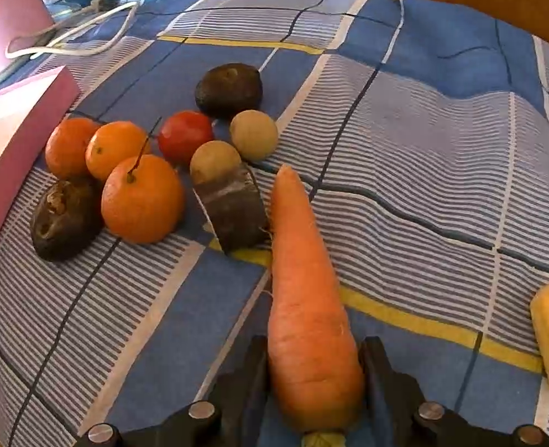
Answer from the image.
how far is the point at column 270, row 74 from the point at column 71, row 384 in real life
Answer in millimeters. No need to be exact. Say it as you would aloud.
Two hundred sixteen millimetres
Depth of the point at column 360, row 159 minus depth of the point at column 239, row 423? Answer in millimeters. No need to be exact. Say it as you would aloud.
Ninety-four millimetres
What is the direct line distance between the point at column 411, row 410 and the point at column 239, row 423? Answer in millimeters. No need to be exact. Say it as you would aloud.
Forty-four millimetres
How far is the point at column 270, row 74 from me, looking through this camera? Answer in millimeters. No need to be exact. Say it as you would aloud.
Two hundred eighteen millimetres
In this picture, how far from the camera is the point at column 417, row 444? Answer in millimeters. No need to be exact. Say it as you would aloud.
Sixty-one millimetres
